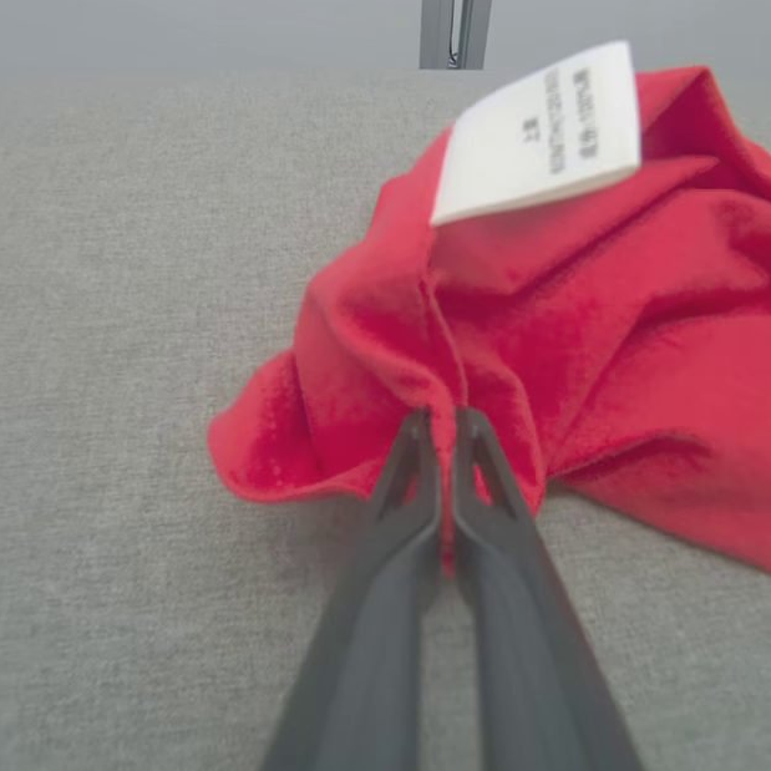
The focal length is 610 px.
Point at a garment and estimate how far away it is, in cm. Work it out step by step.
Location: (696, 335)
Endpoints: (710, 547), (764, 150)
Size in the image = √((764 - 710)² + (547 - 150)²) = 401 px
Physical size ≈ 10.4 cm
Distance from the camera = focal length × physical size / size in the image = 610 × 10.4 / 401 = 15.8 cm
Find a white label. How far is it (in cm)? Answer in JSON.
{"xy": [541, 146], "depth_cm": 9.1}
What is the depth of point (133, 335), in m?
0.174
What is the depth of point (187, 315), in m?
0.181
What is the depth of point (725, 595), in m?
0.139
